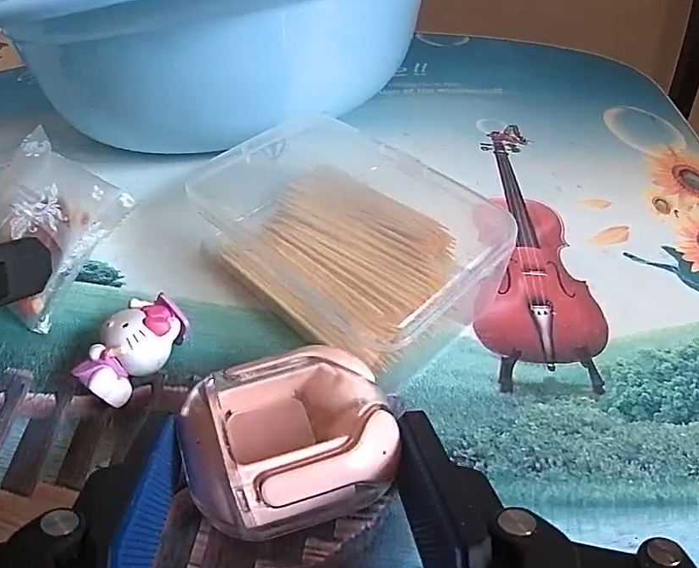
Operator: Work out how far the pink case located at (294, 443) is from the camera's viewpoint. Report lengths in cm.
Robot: 10.7
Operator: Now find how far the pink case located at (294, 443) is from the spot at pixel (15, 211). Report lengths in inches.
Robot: 4.4
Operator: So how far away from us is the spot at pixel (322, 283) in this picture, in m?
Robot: 0.157
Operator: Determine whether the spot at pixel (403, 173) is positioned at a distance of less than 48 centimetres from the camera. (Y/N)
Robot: Y.
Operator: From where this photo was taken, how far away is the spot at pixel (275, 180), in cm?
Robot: 20.3
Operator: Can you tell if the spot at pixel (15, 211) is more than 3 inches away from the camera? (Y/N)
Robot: Y.
